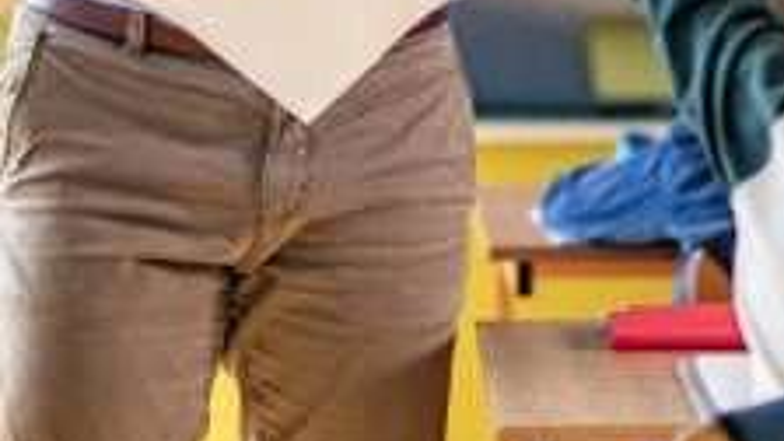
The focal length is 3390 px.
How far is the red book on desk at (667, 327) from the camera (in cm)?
347.6
